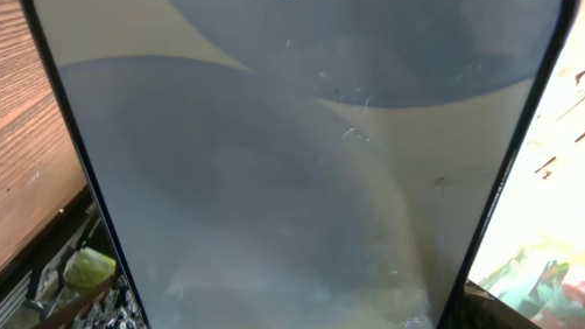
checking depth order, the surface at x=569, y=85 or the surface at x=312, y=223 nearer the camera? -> surface at x=312, y=223
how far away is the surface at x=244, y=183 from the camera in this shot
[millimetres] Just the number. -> 72
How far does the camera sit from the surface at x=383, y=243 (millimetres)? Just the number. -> 78
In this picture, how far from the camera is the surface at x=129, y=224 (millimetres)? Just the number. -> 79
